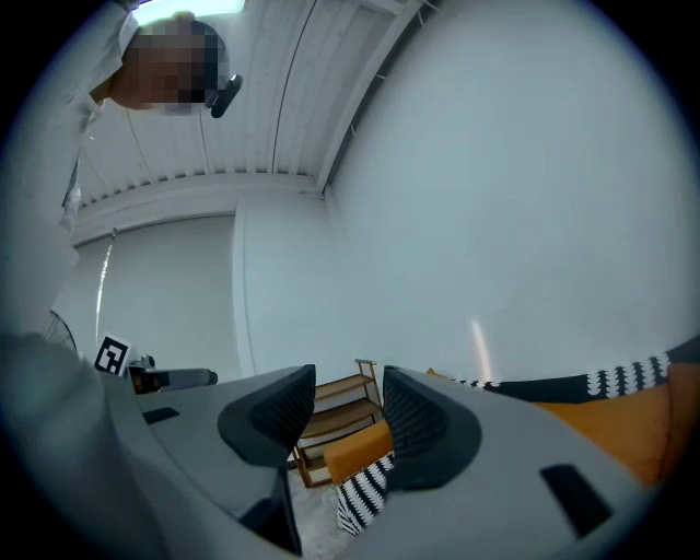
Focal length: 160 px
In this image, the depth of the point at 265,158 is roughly 1.47 meters.
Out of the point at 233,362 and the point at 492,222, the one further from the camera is the point at 233,362.
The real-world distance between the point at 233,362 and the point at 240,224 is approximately 1.30 meters.
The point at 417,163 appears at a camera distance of 0.82 meters.
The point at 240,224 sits 1.43 meters from the camera.
